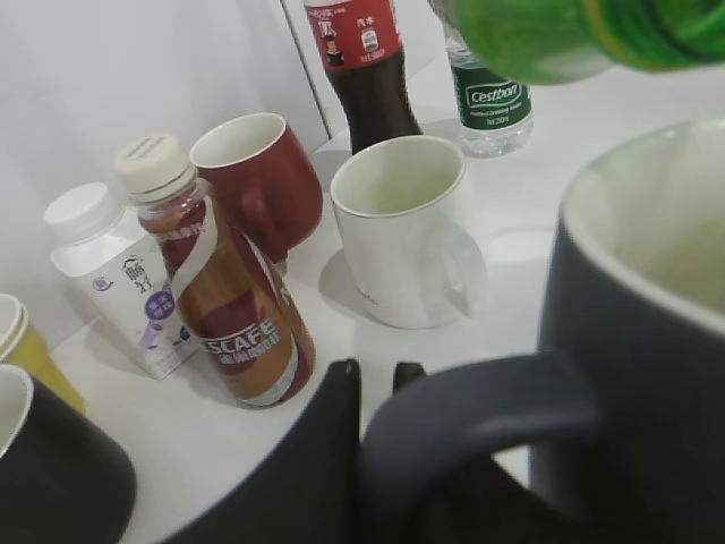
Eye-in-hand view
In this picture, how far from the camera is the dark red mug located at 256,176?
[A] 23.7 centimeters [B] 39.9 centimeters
B
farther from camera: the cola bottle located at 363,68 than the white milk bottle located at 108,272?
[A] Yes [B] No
A
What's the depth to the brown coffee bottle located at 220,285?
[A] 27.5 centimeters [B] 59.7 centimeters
A
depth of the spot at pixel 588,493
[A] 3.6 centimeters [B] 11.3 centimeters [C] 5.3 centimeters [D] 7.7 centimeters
D
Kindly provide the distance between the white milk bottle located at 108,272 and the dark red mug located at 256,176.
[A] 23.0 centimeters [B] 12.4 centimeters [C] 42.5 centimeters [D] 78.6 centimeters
B
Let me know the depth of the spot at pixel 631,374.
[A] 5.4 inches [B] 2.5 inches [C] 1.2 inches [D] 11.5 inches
B
